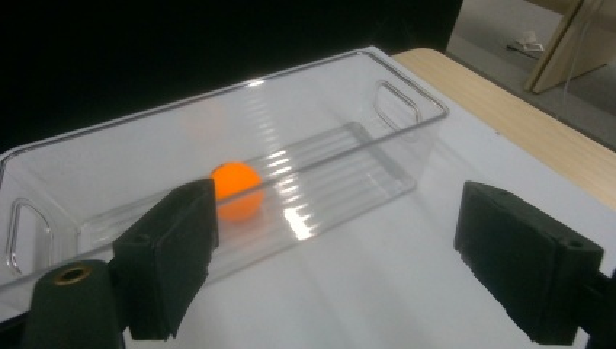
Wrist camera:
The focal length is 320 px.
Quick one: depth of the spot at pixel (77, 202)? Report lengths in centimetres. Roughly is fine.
I'd say 22 cm.
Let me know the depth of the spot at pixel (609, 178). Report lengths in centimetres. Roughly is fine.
Approximately 28 cm.
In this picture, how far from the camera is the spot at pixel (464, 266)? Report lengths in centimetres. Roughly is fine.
The camera is 21 cm from the spot at pixel (464, 266).
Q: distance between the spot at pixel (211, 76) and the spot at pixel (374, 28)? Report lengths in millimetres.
Somewhere around 706 mm.
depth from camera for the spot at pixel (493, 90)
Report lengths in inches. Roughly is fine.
About 15 in from the camera.
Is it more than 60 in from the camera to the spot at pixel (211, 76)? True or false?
false
